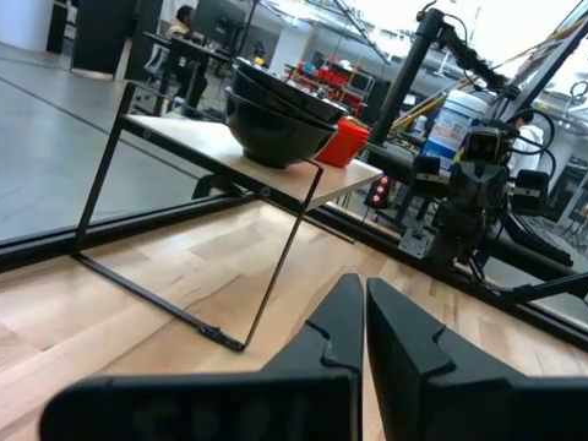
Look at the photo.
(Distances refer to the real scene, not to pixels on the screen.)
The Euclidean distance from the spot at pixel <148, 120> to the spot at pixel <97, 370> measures 258 mm.
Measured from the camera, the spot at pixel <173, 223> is 691 mm away.
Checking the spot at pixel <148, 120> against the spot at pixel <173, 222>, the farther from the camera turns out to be the spot at pixel <173, 222>.
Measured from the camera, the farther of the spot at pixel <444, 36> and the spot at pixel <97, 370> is the spot at pixel <444, 36>.
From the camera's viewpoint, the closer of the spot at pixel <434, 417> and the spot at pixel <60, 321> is the spot at pixel <434, 417>.
